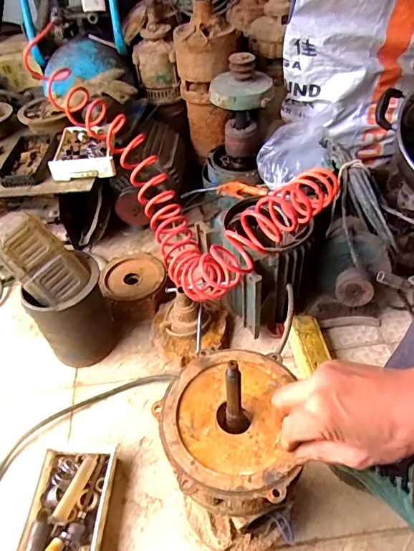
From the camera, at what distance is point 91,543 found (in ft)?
1.859

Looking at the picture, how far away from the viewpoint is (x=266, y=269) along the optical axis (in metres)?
0.722

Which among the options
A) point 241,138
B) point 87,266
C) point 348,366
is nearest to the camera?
point 348,366

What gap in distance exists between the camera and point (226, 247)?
0.741m

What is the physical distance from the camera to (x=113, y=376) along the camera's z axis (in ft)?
2.573

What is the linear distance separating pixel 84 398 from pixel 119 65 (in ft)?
2.839

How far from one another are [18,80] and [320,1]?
3.308ft

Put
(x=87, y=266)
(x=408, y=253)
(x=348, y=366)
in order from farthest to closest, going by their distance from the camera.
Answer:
(x=408, y=253)
(x=87, y=266)
(x=348, y=366)

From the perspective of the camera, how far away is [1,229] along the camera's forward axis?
0.668 metres

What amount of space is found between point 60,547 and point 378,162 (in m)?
1.076

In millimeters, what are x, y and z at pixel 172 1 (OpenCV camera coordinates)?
(-103, -815, 1222)

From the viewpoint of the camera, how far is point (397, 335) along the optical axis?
0.793m

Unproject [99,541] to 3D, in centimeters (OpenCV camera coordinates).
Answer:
(-14.8, 36.8, 56.8)

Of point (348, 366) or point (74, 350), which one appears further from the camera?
point (74, 350)

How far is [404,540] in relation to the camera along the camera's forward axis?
57.0 cm

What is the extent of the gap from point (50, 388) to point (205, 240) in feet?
1.310

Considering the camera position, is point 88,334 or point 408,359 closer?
point 408,359

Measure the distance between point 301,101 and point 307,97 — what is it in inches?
0.98

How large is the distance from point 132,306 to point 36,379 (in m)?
0.223

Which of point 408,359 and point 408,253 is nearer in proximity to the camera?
point 408,359

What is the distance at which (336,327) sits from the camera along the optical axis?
0.810 m

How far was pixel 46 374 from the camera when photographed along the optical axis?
78.1 cm

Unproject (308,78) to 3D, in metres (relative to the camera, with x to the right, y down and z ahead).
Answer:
(0.234, -0.455, 0.948)
